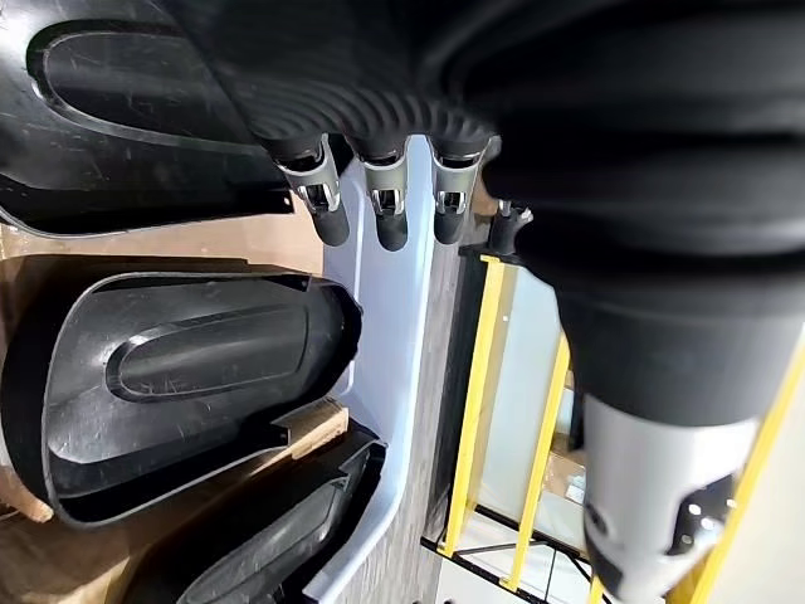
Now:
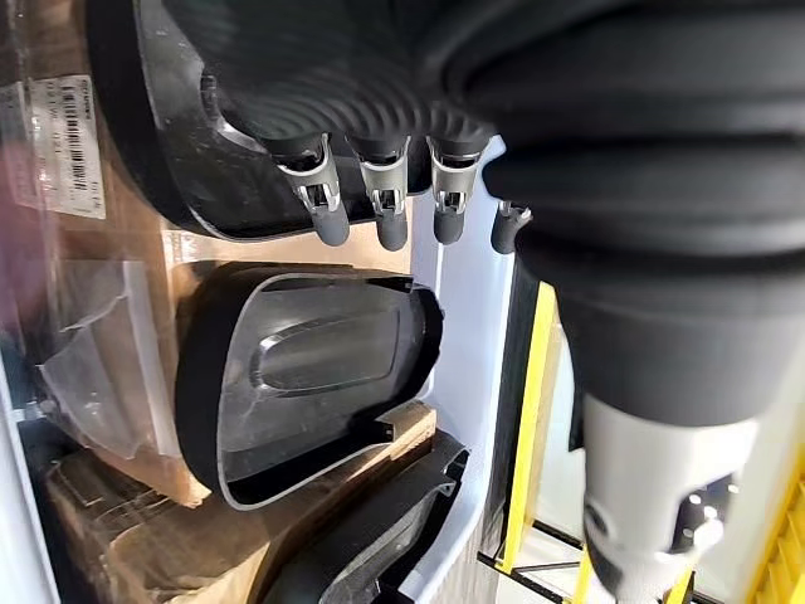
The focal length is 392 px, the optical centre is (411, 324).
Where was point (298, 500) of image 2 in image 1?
[172, 509]
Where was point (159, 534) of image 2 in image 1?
[6, 547]
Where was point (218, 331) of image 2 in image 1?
[43, 335]
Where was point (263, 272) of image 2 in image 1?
[108, 269]
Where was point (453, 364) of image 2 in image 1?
[373, 360]
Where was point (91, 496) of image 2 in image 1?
out of view
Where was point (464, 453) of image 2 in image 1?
[376, 446]
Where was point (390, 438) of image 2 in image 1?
[284, 442]
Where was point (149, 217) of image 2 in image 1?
out of view
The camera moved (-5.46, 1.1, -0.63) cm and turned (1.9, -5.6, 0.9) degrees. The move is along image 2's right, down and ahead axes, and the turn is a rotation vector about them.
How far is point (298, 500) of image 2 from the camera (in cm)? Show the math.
Match in image 1: (172, 509)
Lens distortion: small
Without the rotation = (172, 509) rotated by (-1.9, 5.6, -0.9) degrees = (221, 518)
Parallax in x = 221 − 298 = -77 px
Pixels from centre = 221 − 411 = -190 px
Depth = (focal length × move right − pixels from centre × move ahead) ÷ parallax = (392 × (-5.46) − (-190) × (-0.63)) ÷ (-77) = (-2140.32 − 119.7) ÷ (-77) = -2260.02 ÷ (-77) = 29.4 cm
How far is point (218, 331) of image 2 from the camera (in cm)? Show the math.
Match in image 1: (43, 335)
Lens distortion: small
Without the rotation = (43, 335) rotated by (-1.9, 5.6, -0.9) degrees = (109, 352)
Parallax in x = 109 − 218 = -109 px
Pixels from centre = 109 − 411 = -302 px
Depth = (focal length × move right − pixels from centre × move ahead) ÷ parallax = (392 × (-5.46) − (-302) × (-0.63)) ÷ (-109) = (-2140.32 − 190.26) ÷ (-109) = -2330.58 ÷ (-109) = 21.4 cm
